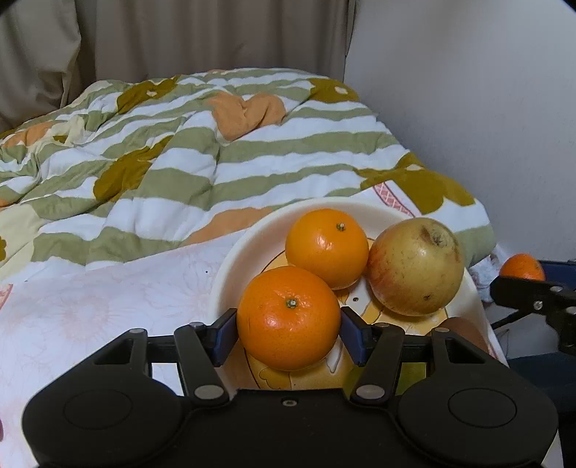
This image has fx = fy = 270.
- How far away does the white cloth located at column 106, row 289 sit from the point where this was shot (m)?
= 0.193
- How far apart, point to point, are the white cloth located at column 106, row 289 and the big orange located at column 288, row 319 (m)?
= 0.171
- what's the real distance the cream plate located at column 231, row 267 to the spot at column 104, row 65
(Unit: m)
= 1.206
- Depth check: is the cream plate located at column 231, row 267 in front of the big orange located at column 288, row 319 from the camera's point of view?
= no
- Check which of the yellow apple located at column 414, row 267 and the spot at column 104, row 65 is farther from the camera.
= spot at column 104, row 65
- Let me know the depth of the spot at column 132, row 213. (Unit: m)
= 0.413
- In terms of distance from the camera, by what margin does the spot at column 75, row 227 exceed the spot at column 314, row 365 (m)?
= 0.274
- So how far away from us is the spot at column 282, row 117 in this picture (m)?
= 0.702
